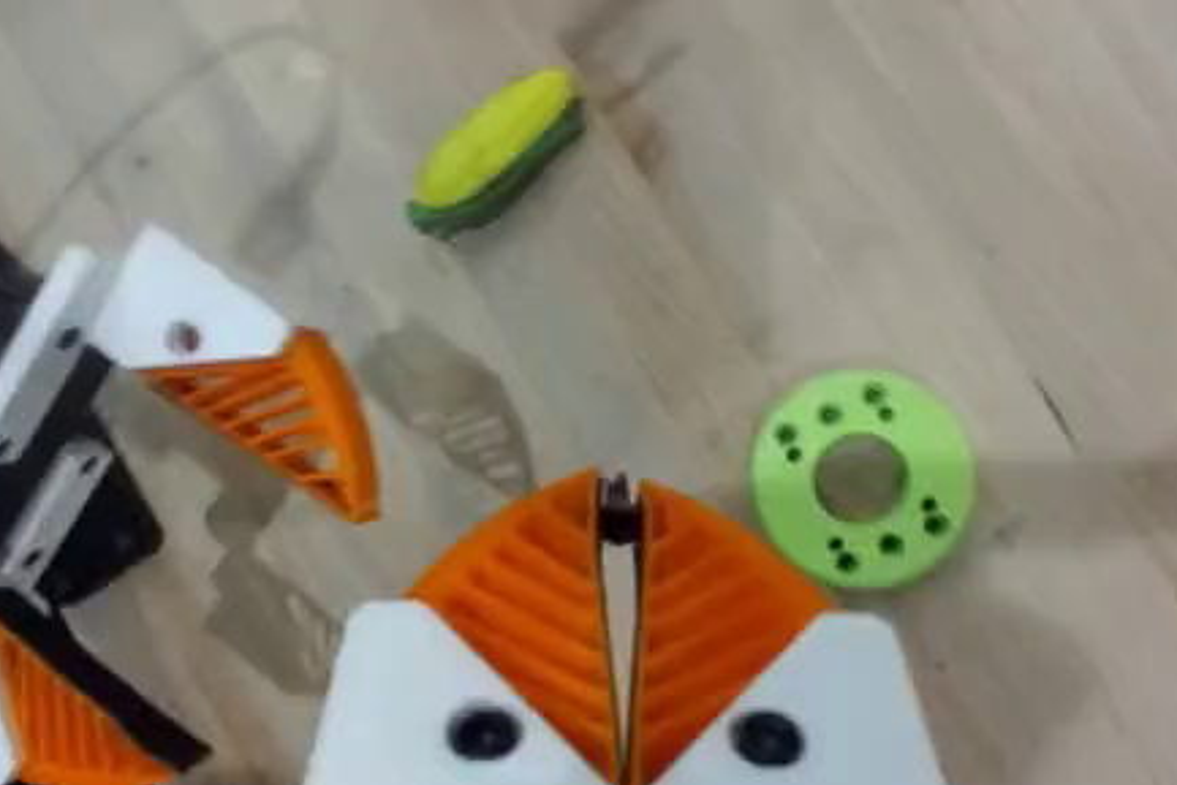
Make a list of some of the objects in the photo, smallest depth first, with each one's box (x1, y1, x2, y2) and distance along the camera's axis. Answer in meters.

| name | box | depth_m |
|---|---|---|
| green plastic ring | [750, 369, 976, 589] | 0.399 |
| yellow green toy corn | [408, 68, 584, 239] | 0.423 |

